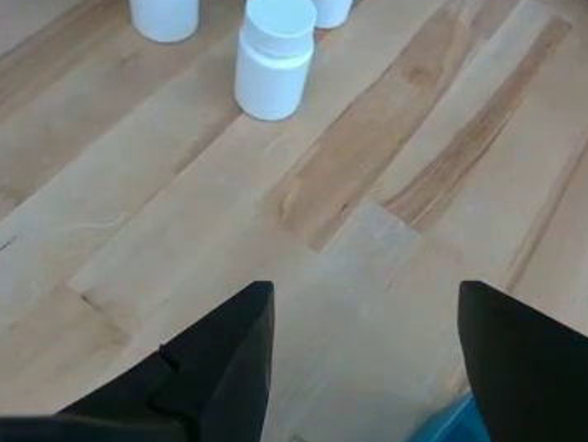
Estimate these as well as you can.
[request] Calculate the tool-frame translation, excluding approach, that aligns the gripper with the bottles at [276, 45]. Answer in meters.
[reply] 0.036 meters left; 0.042 meters up
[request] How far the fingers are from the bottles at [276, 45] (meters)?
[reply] About 0.196 meters
